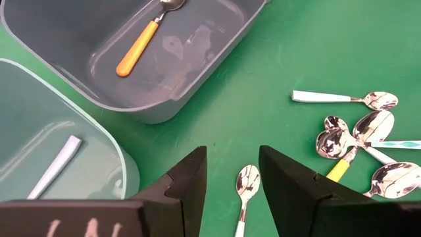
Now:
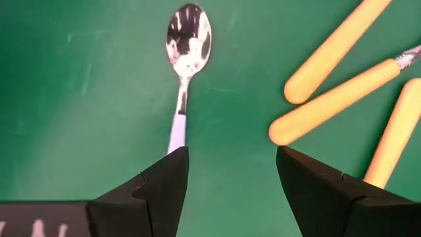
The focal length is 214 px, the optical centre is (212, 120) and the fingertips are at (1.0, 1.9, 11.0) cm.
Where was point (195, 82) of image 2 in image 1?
[250, 202]
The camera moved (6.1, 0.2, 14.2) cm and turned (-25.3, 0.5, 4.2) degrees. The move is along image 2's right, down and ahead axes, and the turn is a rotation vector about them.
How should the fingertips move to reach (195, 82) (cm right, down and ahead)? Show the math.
Same point in image 1: (250, 202)
Lens distortion: small
Corrected for the turn = (250, 202) rotated by (25.3, -0.5, -4.2) degrees = (248, 101)
Shift in x = 248 - 195 = 53 px
Pixels from centre = 248 - 212 = 36 px
Depth = (focal length * move right - pixels from centre * move ahead) / shift = (214 * 6.1 - 36 * 14.2) / 53 = (1305.4 - 511.2) / 53 = 794.2 / 53 = 15.0 cm
Right of the camera = (x - centre x) * depth / focal length = (195 - 212) * 15.0 / 214 = -1.2 cm
Down from the camera = (y - centre y) * depth / focal length = (82 - 120) * 15.0 / 214 = -2.7 cm
From the fingertips = (right, down, depth) - fingertips = (-1.2, -2.7, 15.0) - (1.0, 1.9, 11.0) = (-2.2, -4.6, 4.0) cm
Would the fingertips close on that exact spot? no
